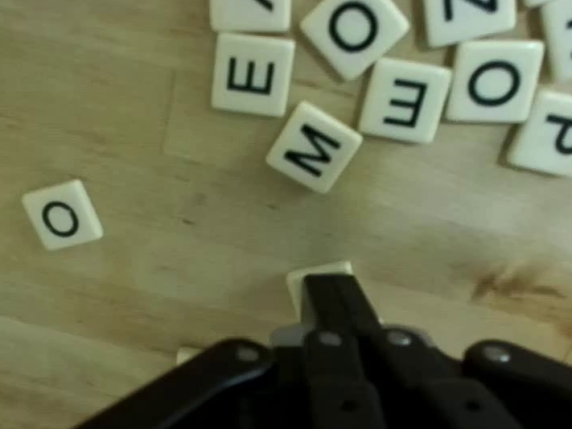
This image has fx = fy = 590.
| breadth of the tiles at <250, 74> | 1.9cm |
